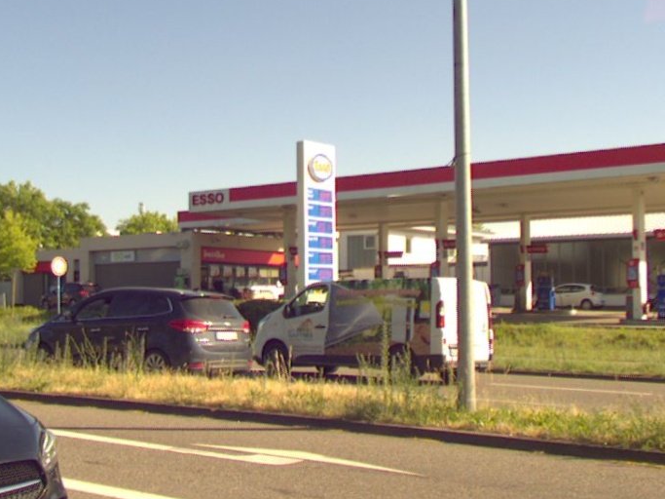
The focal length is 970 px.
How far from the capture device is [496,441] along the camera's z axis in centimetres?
912

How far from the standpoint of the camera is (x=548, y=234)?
6240 cm

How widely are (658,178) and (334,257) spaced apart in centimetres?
1223

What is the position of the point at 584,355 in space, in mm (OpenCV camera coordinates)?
(6376, 2654, 26044)

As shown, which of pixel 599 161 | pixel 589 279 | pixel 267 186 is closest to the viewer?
pixel 599 161

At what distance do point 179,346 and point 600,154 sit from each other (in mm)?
23840

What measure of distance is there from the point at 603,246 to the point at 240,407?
50610 millimetres

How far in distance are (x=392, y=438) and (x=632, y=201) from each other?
121ft

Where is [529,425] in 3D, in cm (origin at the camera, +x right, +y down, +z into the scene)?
(179, 159, 928)

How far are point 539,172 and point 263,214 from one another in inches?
602

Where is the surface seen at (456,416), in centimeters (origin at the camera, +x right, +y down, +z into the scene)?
(119, 161, 980)

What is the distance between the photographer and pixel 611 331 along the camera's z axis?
32.2 metres

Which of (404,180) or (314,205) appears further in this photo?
(404,180)

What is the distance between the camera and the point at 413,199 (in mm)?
41716

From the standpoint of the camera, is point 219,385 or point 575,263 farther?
point 575,263

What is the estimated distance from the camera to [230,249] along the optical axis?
56.9 metres

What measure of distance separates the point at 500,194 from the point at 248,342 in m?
27.2

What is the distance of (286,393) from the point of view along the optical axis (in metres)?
11.0

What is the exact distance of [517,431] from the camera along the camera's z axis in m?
9.26

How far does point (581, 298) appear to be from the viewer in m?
56.1

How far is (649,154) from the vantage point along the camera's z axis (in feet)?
112

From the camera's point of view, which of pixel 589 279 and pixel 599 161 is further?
pixel 589 279

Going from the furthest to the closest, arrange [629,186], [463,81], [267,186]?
[267,186], [629,186], [463,81]
